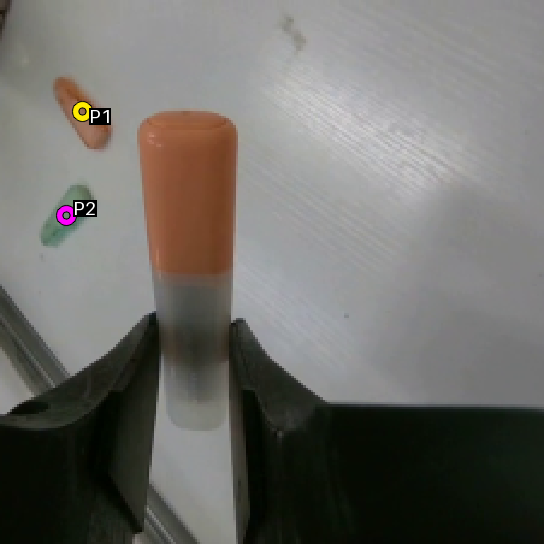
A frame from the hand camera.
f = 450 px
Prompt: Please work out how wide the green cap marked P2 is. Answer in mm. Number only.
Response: 28

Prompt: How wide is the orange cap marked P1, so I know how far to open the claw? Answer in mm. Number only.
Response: 29

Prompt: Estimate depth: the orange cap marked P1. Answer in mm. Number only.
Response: 402

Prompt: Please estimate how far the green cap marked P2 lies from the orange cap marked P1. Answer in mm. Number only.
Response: 99

